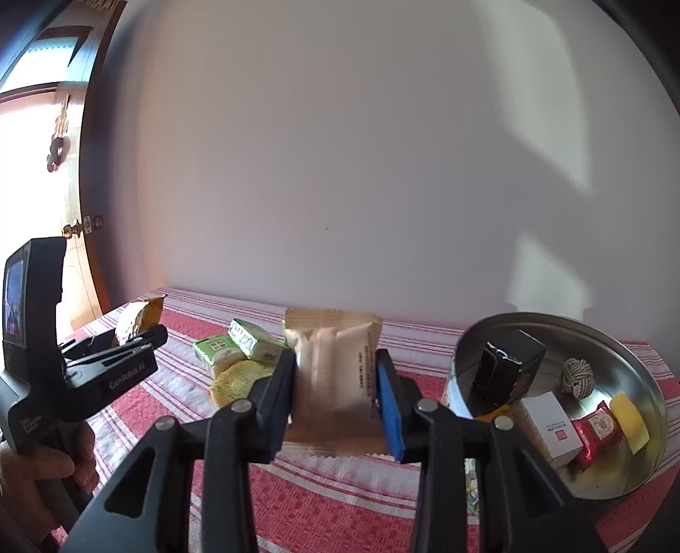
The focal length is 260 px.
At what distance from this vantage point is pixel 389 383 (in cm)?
8.9

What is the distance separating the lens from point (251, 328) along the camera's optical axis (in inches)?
11.48

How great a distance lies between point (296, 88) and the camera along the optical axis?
0.314m

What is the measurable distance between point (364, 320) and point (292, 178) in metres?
0.325

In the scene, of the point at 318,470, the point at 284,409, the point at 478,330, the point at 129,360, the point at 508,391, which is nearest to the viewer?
the point at 284,409

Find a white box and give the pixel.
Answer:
(552,424)

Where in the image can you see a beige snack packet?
(334,370)

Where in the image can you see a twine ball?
(577, 377)

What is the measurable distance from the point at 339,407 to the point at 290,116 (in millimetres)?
406

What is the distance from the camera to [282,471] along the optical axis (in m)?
0.165

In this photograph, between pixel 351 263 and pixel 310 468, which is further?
pixel 351 263

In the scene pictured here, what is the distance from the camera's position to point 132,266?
64.5 cm

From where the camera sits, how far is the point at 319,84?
0.302m

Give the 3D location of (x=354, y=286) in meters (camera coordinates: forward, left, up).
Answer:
(0.406, -0.032, 0.006)

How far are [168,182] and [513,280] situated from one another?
0.704 meters

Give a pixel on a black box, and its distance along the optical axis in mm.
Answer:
(505, 366), 189 mm

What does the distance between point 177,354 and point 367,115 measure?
0.429m

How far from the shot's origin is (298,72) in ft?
0.986

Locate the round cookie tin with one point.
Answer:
(637, 366)

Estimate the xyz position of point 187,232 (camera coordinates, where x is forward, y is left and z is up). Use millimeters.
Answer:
(500, 324, 128)

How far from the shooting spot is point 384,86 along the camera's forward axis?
27.5cm

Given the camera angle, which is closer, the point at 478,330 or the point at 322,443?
the point at 322,443
